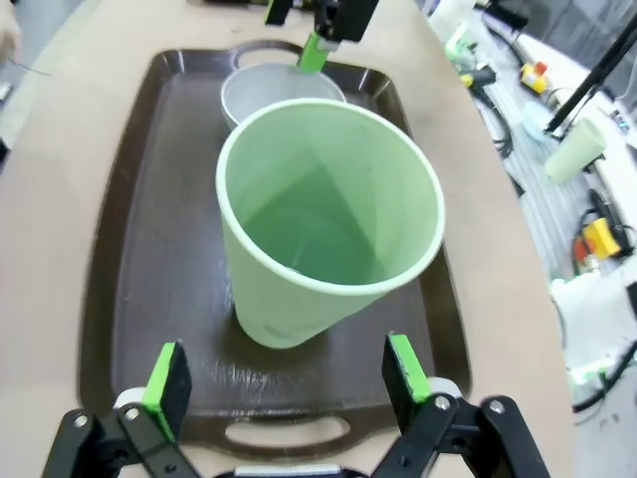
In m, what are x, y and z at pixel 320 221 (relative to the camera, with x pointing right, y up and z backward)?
(0.003, 0.014, -0.220)

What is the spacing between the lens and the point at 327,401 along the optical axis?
24.6cm

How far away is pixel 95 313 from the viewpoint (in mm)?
219

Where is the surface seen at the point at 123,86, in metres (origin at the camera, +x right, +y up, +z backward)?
(-0.219, 0.181, -0.345)

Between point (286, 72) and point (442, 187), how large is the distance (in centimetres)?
20.6

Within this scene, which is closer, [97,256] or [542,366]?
[97,256]

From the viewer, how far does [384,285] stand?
0.378 ft

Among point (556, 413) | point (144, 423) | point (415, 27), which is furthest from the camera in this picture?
point (415, 27)

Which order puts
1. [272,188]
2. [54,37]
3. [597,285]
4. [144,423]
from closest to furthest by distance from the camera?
[144,423]
[272,188]
[597,285]
[54,37]

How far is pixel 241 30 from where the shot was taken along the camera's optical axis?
1.441 feet

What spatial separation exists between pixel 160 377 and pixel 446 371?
9.29 inches

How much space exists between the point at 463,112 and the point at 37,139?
1.774 ft

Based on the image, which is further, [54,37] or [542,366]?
[54,37]

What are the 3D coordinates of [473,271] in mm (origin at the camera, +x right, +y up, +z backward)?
(157, -27, -338)

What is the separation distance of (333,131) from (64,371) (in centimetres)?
24.6

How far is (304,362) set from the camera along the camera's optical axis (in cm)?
25.6

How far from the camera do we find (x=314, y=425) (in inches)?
9.14

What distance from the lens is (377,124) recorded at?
0.500ft

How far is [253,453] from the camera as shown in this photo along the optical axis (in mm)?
191

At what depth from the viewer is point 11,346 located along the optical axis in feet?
0.667

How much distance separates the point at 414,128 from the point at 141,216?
0.322 metres

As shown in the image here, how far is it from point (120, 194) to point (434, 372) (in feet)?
0.979
